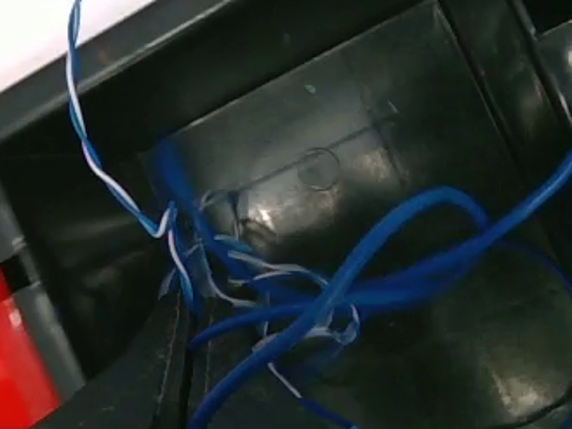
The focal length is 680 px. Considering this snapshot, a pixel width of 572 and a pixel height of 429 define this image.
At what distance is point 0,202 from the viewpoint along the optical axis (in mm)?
135

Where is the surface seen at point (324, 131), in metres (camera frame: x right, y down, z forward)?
(0.011, -0.024, 0.198)

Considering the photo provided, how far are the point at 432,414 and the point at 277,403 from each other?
0.128 metres

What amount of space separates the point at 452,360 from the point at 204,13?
12.4 cm

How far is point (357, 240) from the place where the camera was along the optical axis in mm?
199

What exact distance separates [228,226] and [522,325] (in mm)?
88

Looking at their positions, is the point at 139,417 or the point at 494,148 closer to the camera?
the point at 139,417

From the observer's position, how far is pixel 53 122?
0.135 m

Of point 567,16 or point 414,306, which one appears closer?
point 567,16

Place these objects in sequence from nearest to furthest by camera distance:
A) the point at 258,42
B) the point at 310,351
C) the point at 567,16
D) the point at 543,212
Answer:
the point at 567,16 < the point at 258,42 < the point at 543,212 < the point at 310,351

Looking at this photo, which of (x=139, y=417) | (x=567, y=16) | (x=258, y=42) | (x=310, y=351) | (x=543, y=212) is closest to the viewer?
(x=139, y=417)

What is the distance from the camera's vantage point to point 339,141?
19.8 cm

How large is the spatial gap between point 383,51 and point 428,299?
7.1cm

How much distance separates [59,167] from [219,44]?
0.047 m

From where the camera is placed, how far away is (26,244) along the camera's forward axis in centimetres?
13.6

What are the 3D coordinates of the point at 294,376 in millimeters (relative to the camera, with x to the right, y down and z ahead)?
(2, 49, 207)

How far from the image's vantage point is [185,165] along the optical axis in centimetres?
20.7

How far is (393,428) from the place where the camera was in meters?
0.202

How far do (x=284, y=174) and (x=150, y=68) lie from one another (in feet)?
0.244

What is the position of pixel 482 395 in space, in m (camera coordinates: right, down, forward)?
(0.056, 0.052, 0.197)

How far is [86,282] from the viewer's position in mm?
150

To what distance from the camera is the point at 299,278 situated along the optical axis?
0.202 meters

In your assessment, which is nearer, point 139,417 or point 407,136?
point 139,417
